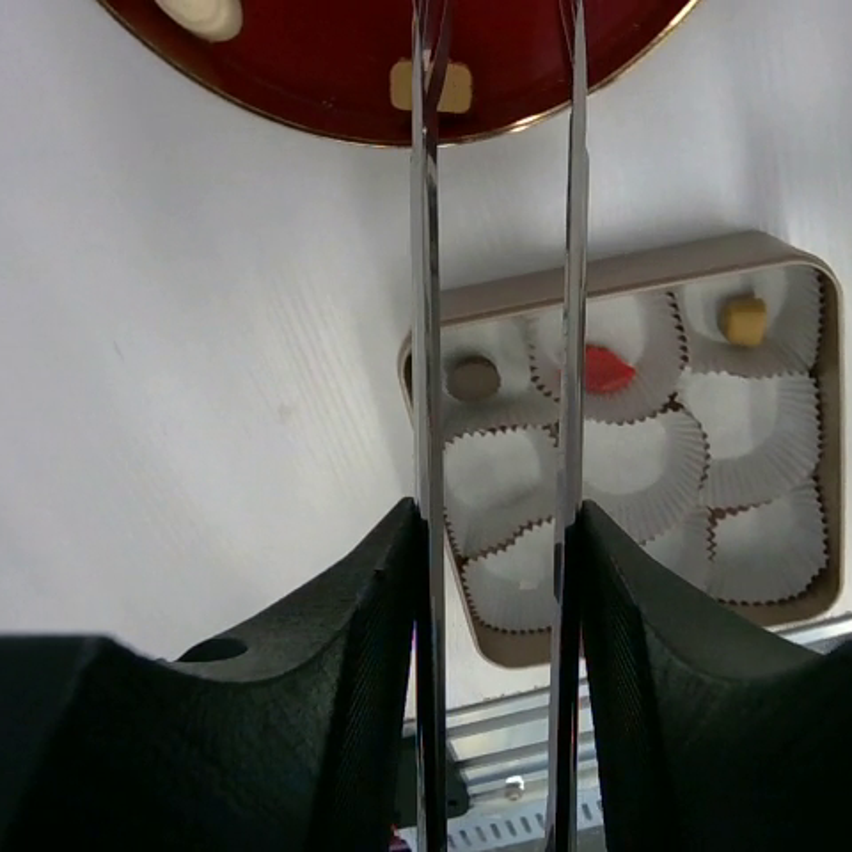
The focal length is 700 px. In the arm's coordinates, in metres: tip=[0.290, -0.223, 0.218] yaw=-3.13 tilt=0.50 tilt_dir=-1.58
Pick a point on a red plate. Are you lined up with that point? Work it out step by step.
Red plate: at (307, 63)
Going straight down, the gripper lands at: (494, 320)
Offset right in the image ~ -0.078 m
Offset up in the image ~ 0.108 m
Image right, in the arm's axes = (cos(yaw), sin(yaw)) = (cos(-3.13), sin(-3.13)) = (-1.000, -0.012)
Image up, in the arm's axes = (-sin(yaw), cos(yaw)) = (0.012, -1.000)
Move = offset right * image right + offset up * image up = -0.078 * (-1.000, -0.012) + 0.108 * (0.012, -1.000) = (0.079, -0.107) m
Target = tip + move = (0.290, -0.223) + (0.079, -0.107) = (0.369, -0.330) m
Length of the move = sqrt(0.079**2 + (-0.107)**2) = 0.133 m
Lined up (within 0.02 m)? 0.133 >= 0.02, so no
